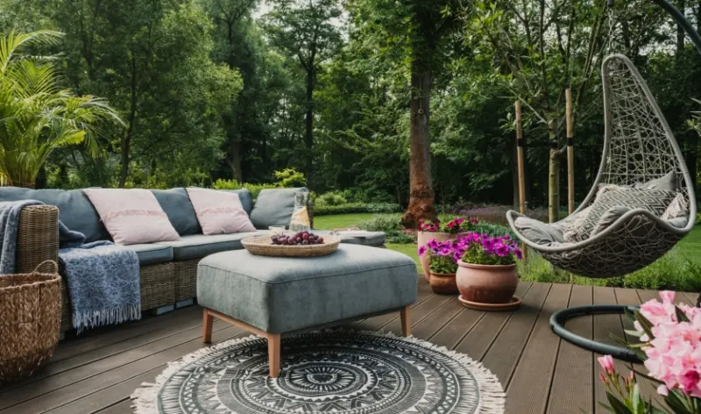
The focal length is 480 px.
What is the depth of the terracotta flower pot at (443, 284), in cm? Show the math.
Opposite edges: (429, 283), (456, 283)
True span ≈ 20.4 cm
Apparent span = 456 − 429 = 27 px
Distance from the camera = focal length × true span / apparent span = 480 × 20.4 / 27 = 362.7 cm
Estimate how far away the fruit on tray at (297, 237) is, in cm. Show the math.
Opposite edges: (271, 238), (323, 237)
True span ≈ 26.2 cm
Apparent span = √((323 − 271)² + (238 − 237)²) = 52 px
Distance from the camera = focal length × true span / apparent span = 480 × 26.2 / 52 = 241.8 cm
